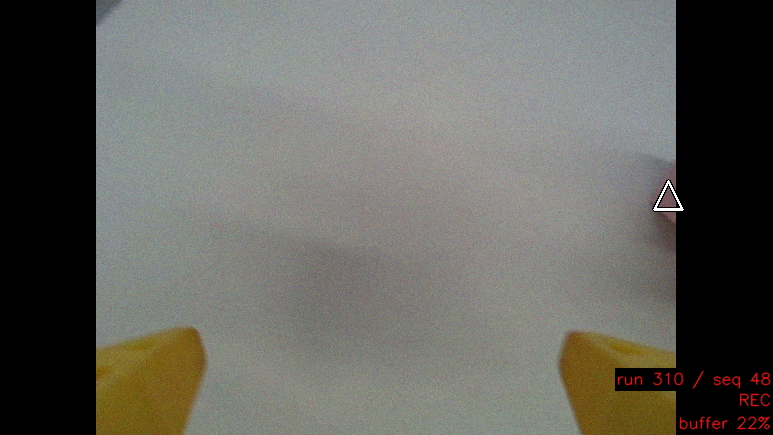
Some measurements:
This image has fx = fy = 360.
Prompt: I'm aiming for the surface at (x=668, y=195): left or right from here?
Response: right

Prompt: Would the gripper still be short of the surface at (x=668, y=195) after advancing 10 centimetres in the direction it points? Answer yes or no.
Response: yes

